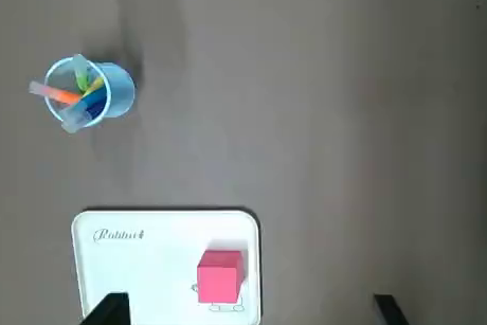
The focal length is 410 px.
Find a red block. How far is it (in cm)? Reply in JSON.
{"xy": [220, 268], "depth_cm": 61.5}
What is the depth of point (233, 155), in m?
0.641
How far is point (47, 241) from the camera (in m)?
0.684
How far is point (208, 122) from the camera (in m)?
0.632
